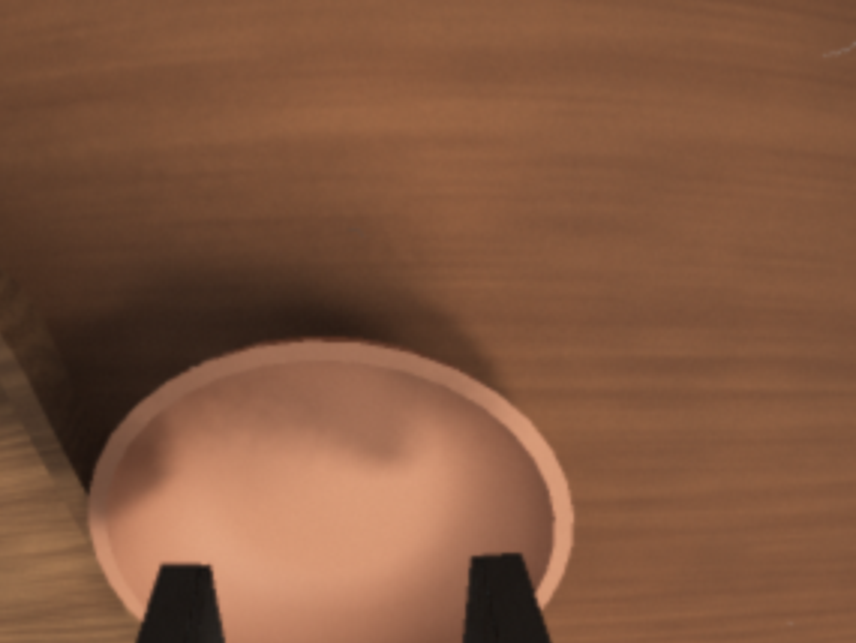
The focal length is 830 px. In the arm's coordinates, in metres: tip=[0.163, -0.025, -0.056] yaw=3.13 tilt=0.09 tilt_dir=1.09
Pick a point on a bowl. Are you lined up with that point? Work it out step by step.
Bowl: at (328, 506)
Spot straight below the gripper: (349, 443)
Gap right in the image ≈ -0.004 m
Gap up in the image ≈ -0.014 m
Image right, in the arm's axes = (cos(yaw), sin(yaw)) = (cos(3.13), sin(3.13)) = (-1.000, 0.012)
Image up, in the arm's axes = (-sin(yaw), cos(yaw)) = (-0.012, -1.000)
Move = gap right · image right + gap up · image up = -0.004 · (-1.000, 0.012) + (-0.014) · (-0.012, -1.000) = (0.004, 0.014) m
Goal = tip + move = (0.163, -0.025) + (0.004, 0.014) = (0.167, -0.011) m
Distance to move = √(0.004² + 0.014²) = 0.015 m
Lined up (within 0.02 m)? 0.015 < 0.02, so yes
